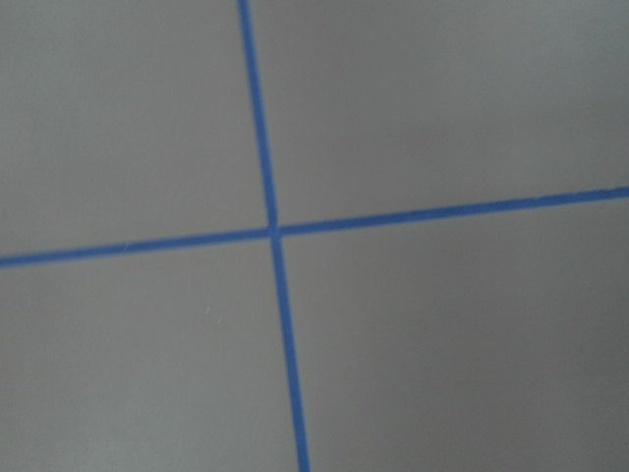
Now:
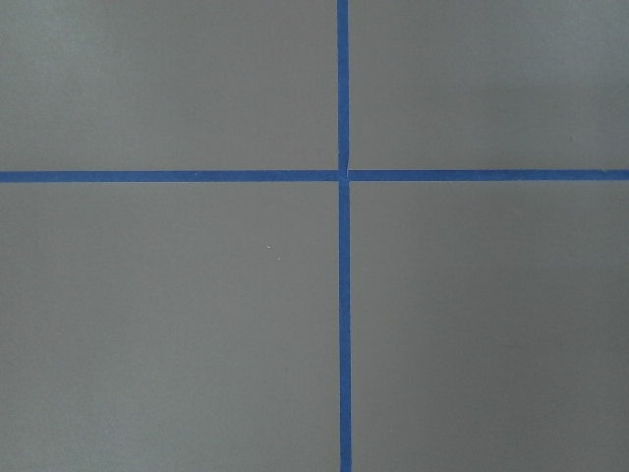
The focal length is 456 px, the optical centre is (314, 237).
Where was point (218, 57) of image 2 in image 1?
[138, 128]
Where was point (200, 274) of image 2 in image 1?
[145, 344]
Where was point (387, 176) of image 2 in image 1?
[318, 226]
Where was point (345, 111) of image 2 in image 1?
[269, 167]
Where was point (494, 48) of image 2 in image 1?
[410, 87]
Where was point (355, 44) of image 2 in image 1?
[271, 99]
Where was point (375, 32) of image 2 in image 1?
[290, 85]
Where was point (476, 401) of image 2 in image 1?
[430, 438]
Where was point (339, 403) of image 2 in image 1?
[295, 455]
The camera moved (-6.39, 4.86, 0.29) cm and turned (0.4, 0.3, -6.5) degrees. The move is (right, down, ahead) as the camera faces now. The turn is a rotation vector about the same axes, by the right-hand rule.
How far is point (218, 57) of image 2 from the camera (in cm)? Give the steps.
Match in image 1: (138, 128)
Lens distortion: small
Corrected for the turn = (138, 128) rotated by (-0.4, -0.3, 6.5) degrees = (149, 112)
Disparity in x = 149 - 218 = -69 px
Pixels from centre = 149 - 314 = -165 px
Depth = (focal length * move right - pixels from centre * move ahead) / disparity = (456 * (-6.39) - (-165) * 0.29) / (-69) = (-2913.84 - (-47.85)) / (-69) = -2865.99 / (-69) = 41.5 cm
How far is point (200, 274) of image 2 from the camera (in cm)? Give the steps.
Match in image 1: (145, 344)
Lens distortion: small
Corrected for the turn = (145, 344) rotated by (-0.4, -0.3, 6.5) degrees = (131, 328)
Disparity in x = 131 - 200 = -69 px
Pixels from centre = 131 - 314 = -183 px
Depth = (focal length * move right - pixels from centre * move ahead) / disparity = (456 * (-6.39) - (-183) * 0.29) / (-69) = (-2913.84 - (-53.07)) / (-69) = -2860.77 / (-69) = 41.5 cm
